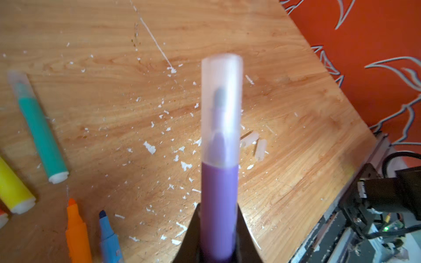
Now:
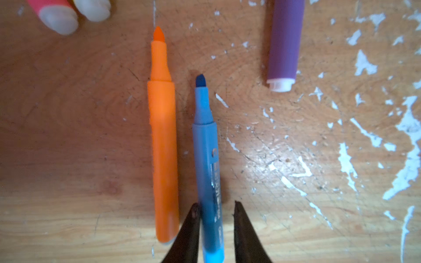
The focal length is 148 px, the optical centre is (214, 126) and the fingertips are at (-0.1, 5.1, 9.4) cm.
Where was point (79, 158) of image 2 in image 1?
out of view
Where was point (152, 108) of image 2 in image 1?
[71, 246]
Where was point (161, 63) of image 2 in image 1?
[75, 216]
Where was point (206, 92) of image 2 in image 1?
[106, 218]
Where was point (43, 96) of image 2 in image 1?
out of view
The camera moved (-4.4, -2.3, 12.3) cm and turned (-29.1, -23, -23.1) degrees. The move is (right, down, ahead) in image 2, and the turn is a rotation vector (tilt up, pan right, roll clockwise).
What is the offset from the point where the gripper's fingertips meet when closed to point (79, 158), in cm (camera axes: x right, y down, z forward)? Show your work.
Match in image 1: out of view, so can't triangulate
Estimated depth ≈ 9.9 cm
Right of the camera = (x − centre x) × depth ÷ focal length = (79 − 214) × 9.9 ÷ 148 = -9.0 cm
Down from the camera = (y − centre y) × depth ÷ focal length = (158 − 126) × 9.9 ÷ 148 = 2.1 cm
From the fingertips = (right, down, depth) − fingertips = (-9.0, 2.1, 9.9) − (-0.1, 5.1, 9.4) = (-8.9, -3.0, 0.5) cm
Between the fingers? no
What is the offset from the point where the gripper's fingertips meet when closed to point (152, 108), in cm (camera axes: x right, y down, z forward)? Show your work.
Match in image 1: (71, 246)
Lens distortion: small
Corrected for the turn = (71, 246) rotated by (29.1, 23, 23.1) degrees = (157, 108)
Disparity in x = 157 − 152 = 5 px, too small to triangulate
Estimated depth ≈ 8.2 cm
Right of the camera = (x − centre x) × depth ÷ focal length = (152 − 214) × 8.2 ÷ 148 = -3.4 cm
Down from the camera = (y − centre y) × depth ÷ focal length = (108 − 126) × 8.2 ÷ 148 = -1.0 cm
From the fingertips = (right, down, depth) − fingertips = (-3.4, -1.0, 8.2) − (-0.1, 5.1, 9.4) = (-3.3, -6.1, -1.2) cm
Between the fingers? no
